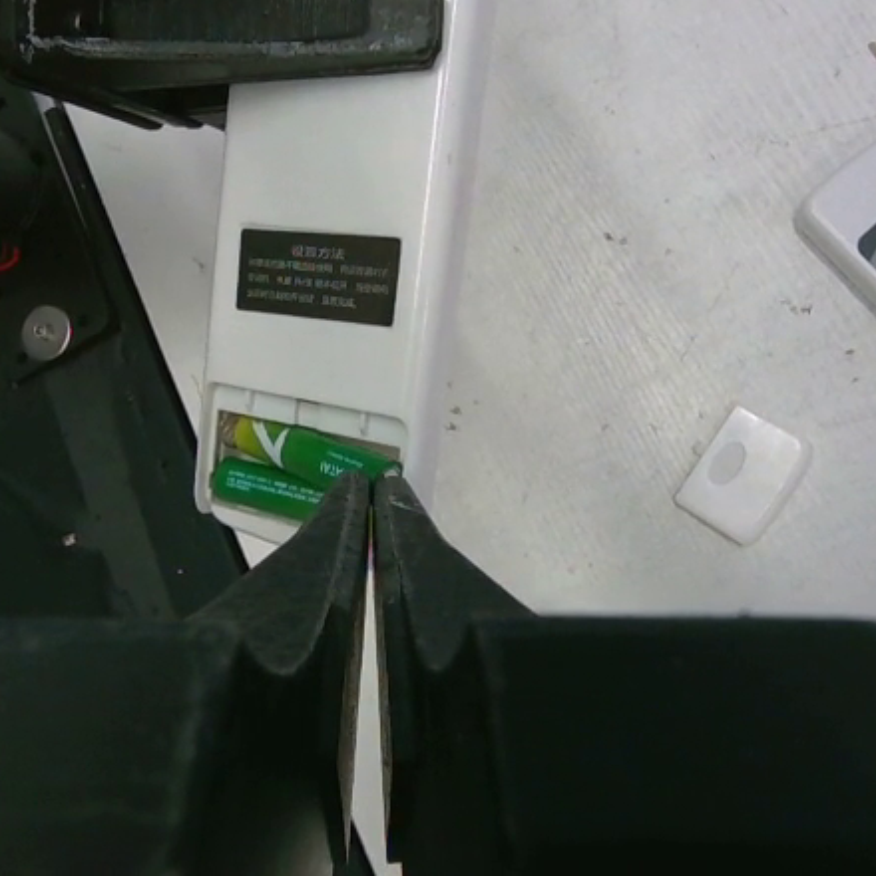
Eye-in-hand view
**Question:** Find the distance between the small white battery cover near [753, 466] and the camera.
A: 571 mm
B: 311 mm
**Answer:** B

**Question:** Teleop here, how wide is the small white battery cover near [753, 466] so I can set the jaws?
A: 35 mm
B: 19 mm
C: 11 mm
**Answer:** A

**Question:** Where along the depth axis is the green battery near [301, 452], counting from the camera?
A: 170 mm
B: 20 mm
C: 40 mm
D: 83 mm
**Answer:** A

